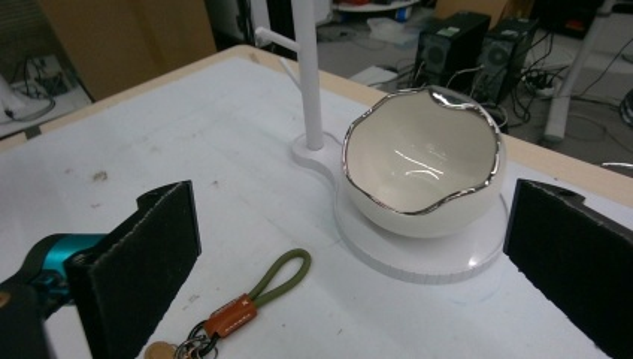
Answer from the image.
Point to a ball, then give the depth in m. Not in frame.
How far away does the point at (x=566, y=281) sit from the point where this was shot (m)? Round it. 0.07
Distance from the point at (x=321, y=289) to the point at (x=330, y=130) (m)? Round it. 0.24
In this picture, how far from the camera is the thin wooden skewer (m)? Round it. Thin wooden skewer not found.
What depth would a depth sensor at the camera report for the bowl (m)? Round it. 0.33
